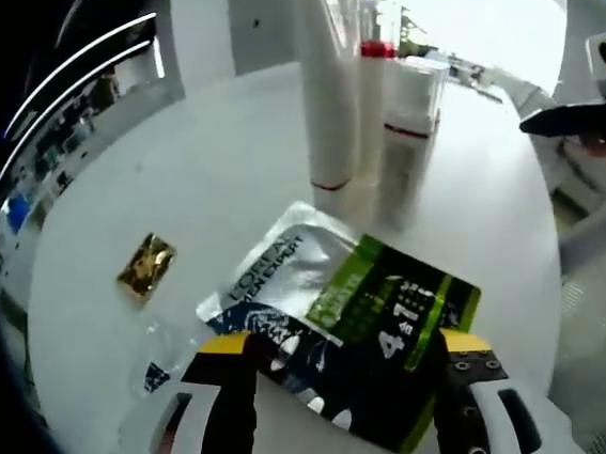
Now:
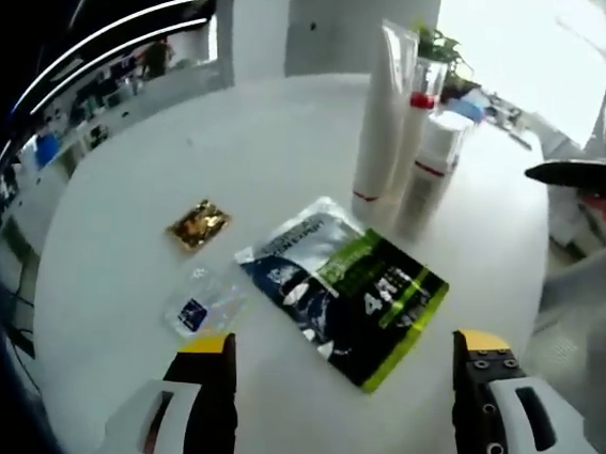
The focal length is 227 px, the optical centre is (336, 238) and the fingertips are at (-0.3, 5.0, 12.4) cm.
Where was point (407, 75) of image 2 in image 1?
[350, 17]
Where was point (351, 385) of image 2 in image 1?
[385, 452]
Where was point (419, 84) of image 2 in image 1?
[369, 31]
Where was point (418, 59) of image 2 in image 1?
[362, 1]
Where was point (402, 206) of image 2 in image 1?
[379, 189]
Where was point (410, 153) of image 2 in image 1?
[376, 117]
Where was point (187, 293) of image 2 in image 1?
[147, 356]
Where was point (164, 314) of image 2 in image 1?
[131, 385]
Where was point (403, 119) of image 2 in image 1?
[356, 76]
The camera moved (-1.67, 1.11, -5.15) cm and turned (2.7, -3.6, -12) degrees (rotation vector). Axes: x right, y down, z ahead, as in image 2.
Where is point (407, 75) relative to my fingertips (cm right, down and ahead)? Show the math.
Match in image 1: (350, 17)
Lens distortion: too large to triangulate
Depth ≈ 13.6 cm
Right of the camera ≈ 5.5 cm
Down from the camera ≈ -12.6 cm
From the fingertips = (right, down, depth) - fingertips = (5.5, -12.6, 13.6) - (-0.3, 5.0, 12.4) = (5.8, -17.6, 1.2) cm
Would closing now pinch that exact spot? no
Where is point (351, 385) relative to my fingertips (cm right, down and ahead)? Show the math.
Match in image 1: (385, 452)
Lens distortion: too large to triangulate
Depth ≈ 13.0 cm
Right of the camera ≈ 1.0 cm
Down from the camera ≈ 9.9 cm
From the fingertips = (right, down, depth) - fingertips = (1.0, 9.9, 13.0) - (-0.3, 5.0, 12.4) = (1.3, 4.9, 0.6) cm
Would closing now pinch that exact spot? no
